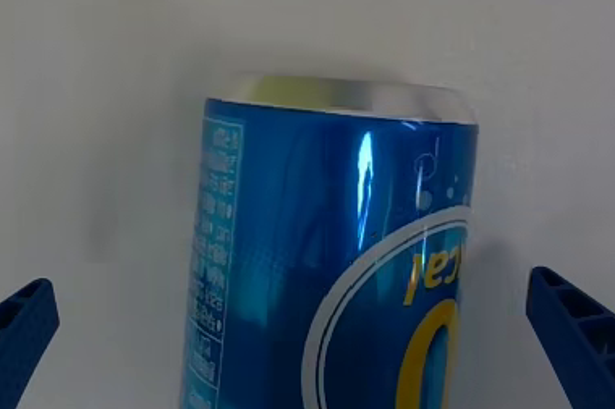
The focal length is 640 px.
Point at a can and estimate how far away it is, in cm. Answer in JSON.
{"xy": [335, 351], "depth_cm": 10.2}
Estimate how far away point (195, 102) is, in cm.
14.9
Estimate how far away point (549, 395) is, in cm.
14.7
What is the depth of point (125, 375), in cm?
15.0
